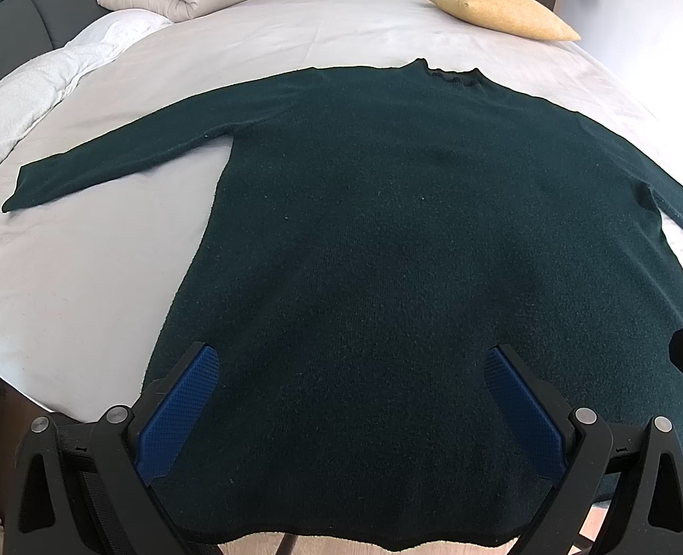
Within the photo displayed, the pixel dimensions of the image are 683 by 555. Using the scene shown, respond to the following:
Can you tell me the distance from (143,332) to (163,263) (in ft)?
0.179

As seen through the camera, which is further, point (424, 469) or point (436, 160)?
point (436, 160)

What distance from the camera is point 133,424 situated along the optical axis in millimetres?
66

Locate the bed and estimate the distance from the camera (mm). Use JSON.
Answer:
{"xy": [309, 36], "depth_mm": 488}

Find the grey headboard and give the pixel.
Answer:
(0, 36)

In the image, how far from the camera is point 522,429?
0.263 feet

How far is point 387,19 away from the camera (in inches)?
22.52

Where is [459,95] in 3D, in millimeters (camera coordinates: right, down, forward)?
(138, -212, 321)

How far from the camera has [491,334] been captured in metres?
0.175

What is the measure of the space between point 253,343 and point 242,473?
0.235 feet

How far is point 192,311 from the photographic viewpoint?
183mm

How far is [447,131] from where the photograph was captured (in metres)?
0.270

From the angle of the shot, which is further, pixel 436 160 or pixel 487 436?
pixel 436 160

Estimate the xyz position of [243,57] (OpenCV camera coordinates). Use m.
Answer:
(-0.171, -0.369, 0.442)

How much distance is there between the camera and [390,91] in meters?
0.303

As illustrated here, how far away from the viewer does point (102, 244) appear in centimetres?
22.0

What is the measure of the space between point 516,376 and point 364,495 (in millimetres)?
95

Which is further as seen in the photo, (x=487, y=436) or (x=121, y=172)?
(x=121, y=172)

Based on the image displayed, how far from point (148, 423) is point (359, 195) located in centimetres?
20.2
